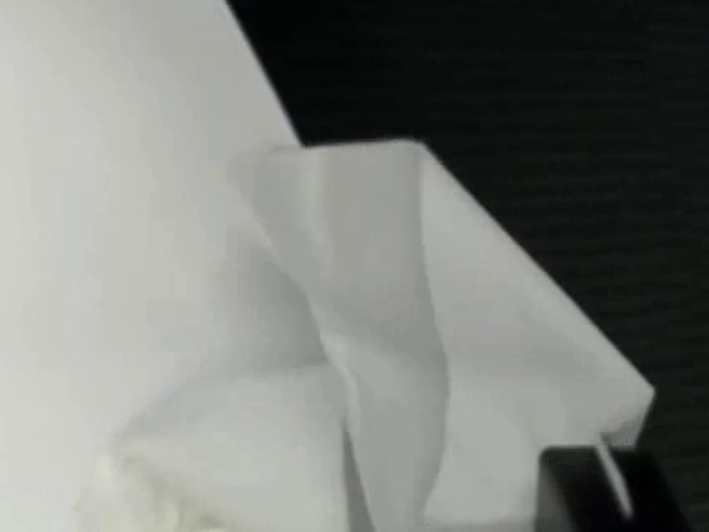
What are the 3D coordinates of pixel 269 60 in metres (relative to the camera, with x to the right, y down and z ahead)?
(-0.085, -0.203, 1.257)

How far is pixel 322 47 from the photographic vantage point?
128.9cm

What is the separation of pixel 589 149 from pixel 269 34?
0.399 metres

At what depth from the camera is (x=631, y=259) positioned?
1.403 meters

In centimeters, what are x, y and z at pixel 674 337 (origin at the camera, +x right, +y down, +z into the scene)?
(36.9, 8.4, 140.4)

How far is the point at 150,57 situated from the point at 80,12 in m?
0.022

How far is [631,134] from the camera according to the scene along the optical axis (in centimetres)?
145.3

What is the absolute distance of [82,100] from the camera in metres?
0.336

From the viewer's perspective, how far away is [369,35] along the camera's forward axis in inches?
51.90

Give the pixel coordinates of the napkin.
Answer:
(444, 341)

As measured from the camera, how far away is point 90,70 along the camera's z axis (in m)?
0.340

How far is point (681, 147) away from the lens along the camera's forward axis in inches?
58.62

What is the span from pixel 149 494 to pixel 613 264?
115.7cm

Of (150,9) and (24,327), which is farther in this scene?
(150,9)

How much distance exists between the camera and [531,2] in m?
1.432

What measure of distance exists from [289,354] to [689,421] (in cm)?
112.0
